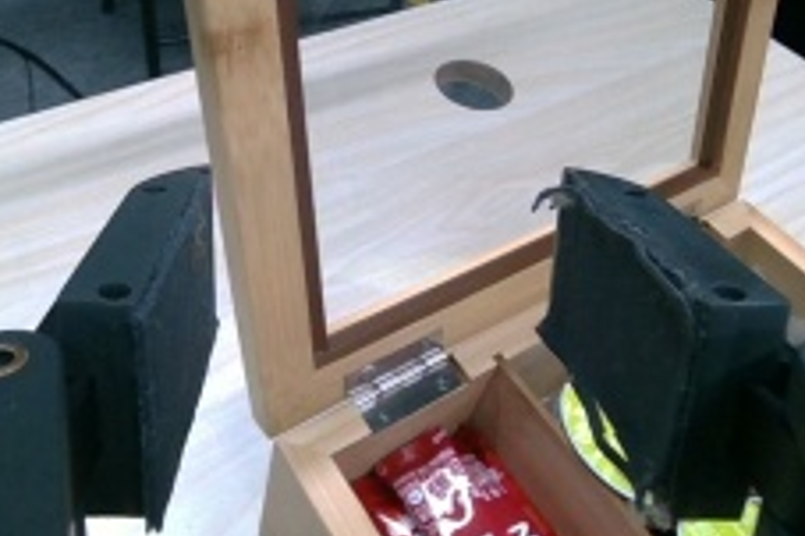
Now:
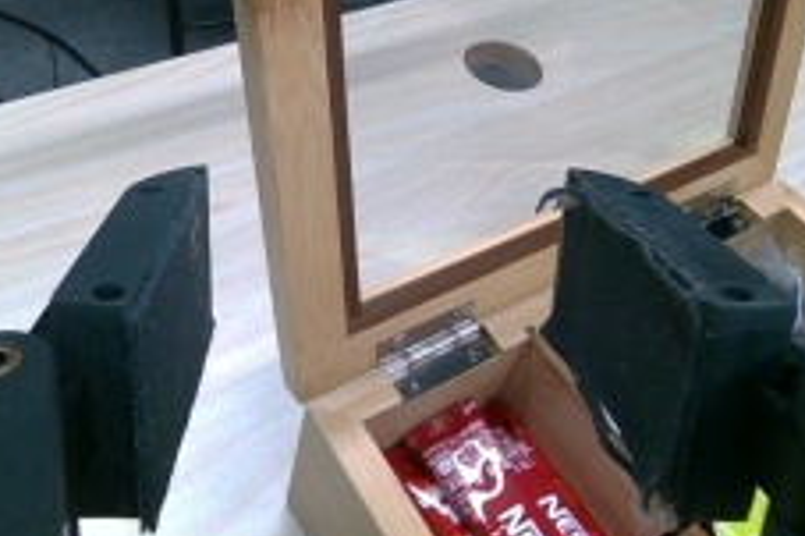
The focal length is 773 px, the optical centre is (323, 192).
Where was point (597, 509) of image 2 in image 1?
[567, 535]
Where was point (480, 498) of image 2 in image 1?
[450, 528]
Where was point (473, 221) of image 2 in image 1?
[439, 251]
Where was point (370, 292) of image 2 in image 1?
[337, 324]
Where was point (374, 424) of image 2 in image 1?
[343, 456]
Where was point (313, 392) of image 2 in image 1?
[282, 426]
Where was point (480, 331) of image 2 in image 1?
[448, 360]
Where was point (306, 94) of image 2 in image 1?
[266, 132]
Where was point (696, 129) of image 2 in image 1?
[663, 147]
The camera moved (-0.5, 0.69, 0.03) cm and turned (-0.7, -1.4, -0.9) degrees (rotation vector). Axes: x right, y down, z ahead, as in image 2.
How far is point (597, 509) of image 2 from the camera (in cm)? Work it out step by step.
In image 1: (567, 535)
Lens distortion: small
Corrected for the turn = (567, 535) rotated by (0.7, 1.4, 0.9) degrees = (581, 530)
Shift in y = 530 − 509 = 21 px
Pixels from centre = 530 − 192 = 338 px
Depth = (focal length × move down − pixels from centre × move ahead) / shift = (773 × 0.69 − 338 × 0.03) / 21 = (533.37 − 10.14) / 21 = 523.23 / 21 = 24.9 cm
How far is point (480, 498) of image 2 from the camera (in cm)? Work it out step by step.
In image 1: (450, 528)
Lens distortion: small
Corrected for the turn = (450, 528) rotated by (0.7, 1.4, 0.9) degrees = (464, 520)
Shift in y = 520 − 498 = 22 px
Pixels from centre = 520 − 192 = 328 px
Depth = (focal length × move down − pixels from centre × move ahead) / shift = (773 × 0.69 − 328 × 0.03) / 22 = (533.37 − 9.84) / 22 = 523.53 / 22 = 23.8 cm
